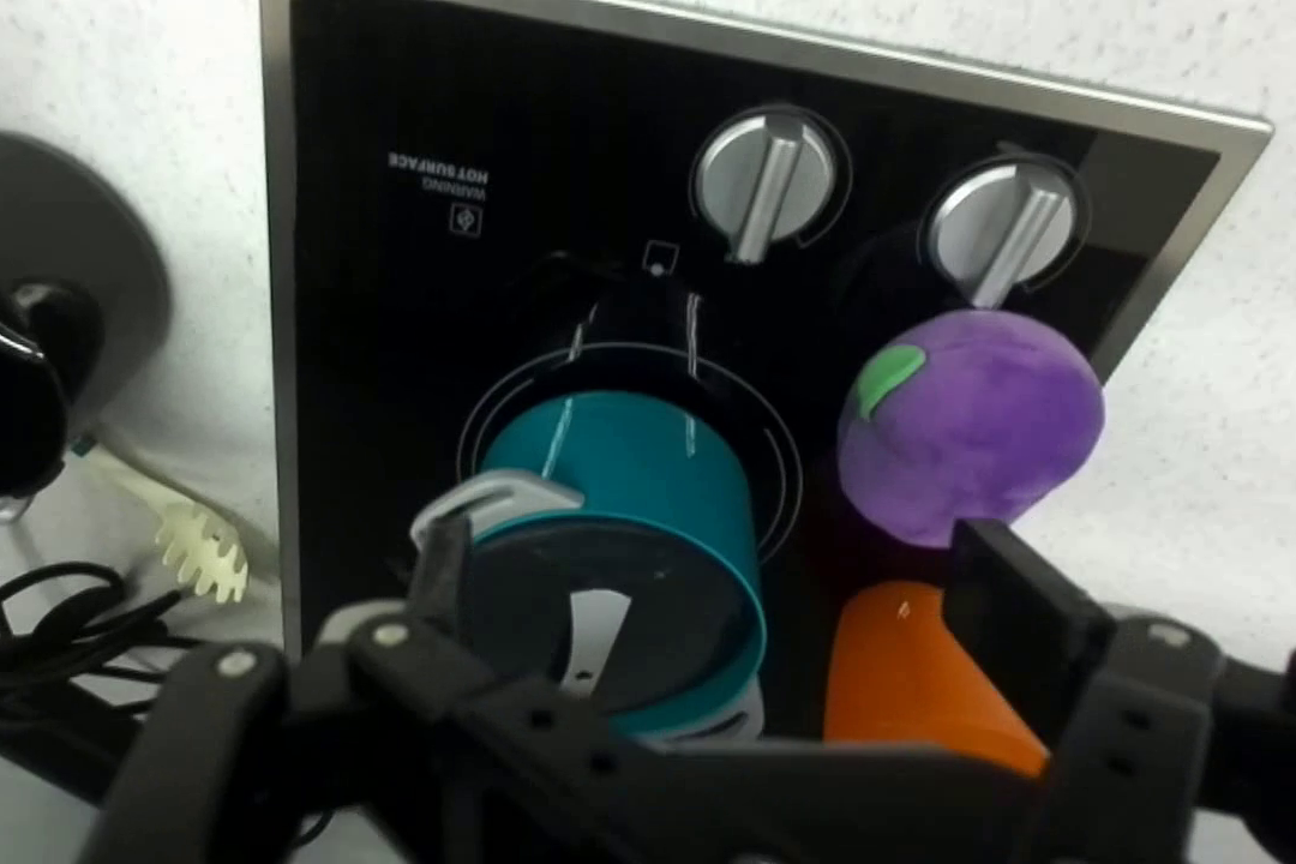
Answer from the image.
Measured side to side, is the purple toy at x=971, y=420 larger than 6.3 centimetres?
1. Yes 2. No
1
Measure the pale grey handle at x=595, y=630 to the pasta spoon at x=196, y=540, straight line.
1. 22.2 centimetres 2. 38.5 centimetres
1
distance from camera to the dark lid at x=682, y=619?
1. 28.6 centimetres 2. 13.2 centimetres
1
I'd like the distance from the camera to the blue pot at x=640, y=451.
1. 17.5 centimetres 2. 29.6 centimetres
2
